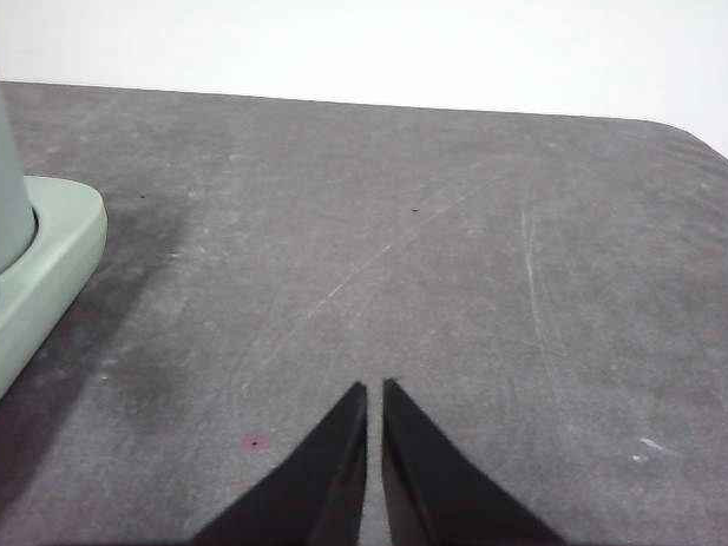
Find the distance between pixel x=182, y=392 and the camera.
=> 27.1 cm
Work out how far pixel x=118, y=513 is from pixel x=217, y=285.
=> 15.6 cm
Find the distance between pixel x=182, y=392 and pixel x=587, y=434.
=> 20.4 cm
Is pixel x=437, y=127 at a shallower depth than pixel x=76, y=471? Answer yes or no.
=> no
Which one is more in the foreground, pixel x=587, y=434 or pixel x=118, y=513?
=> pixel x=118, y=513
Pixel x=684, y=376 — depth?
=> 30.3 cm
